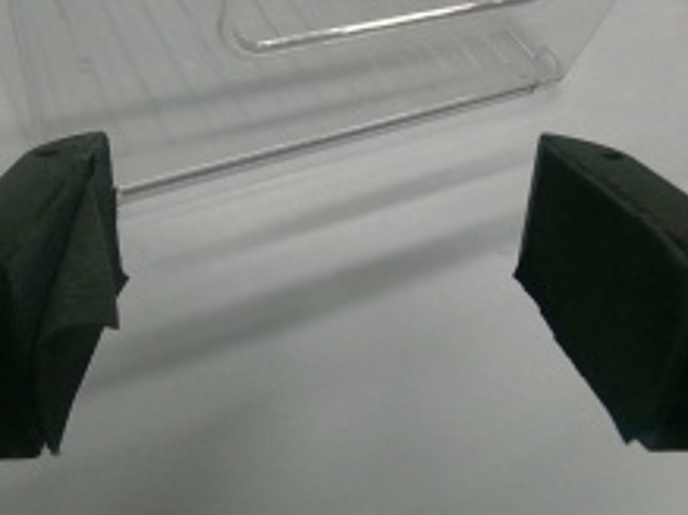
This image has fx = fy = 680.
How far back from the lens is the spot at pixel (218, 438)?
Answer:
About 130 mm.
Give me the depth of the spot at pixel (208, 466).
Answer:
It's 127 mm away.
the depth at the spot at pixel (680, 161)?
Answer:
Approximately 206 mm.
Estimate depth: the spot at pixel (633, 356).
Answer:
Roughly 88 mm.
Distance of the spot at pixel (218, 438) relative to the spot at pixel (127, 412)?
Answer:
About 18 mm apart.
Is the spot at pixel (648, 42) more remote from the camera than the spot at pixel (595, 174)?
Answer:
Yes
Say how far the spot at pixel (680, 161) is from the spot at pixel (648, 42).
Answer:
The distance is about 54 mm.
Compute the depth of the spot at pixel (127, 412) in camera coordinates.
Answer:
128 mm or so.
